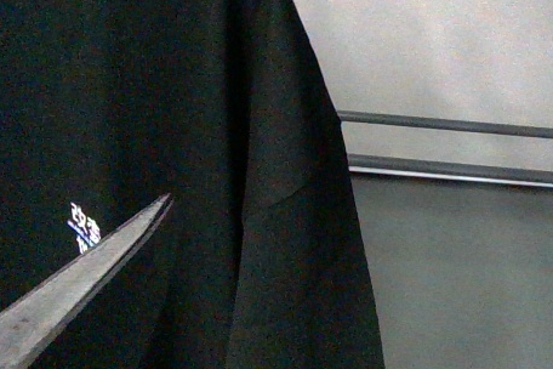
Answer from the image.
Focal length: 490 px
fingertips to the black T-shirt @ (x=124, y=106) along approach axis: 11.2 cm
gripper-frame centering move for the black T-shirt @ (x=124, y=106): left by 10.1 cm, then down by 3.3 cm
